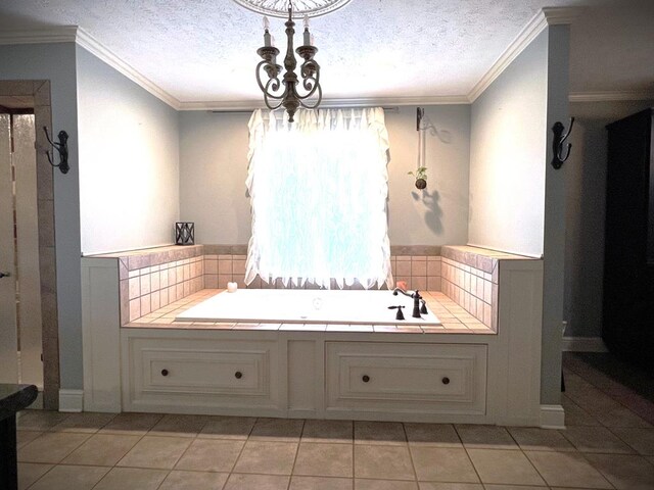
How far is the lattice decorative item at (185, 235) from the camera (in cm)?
311.1
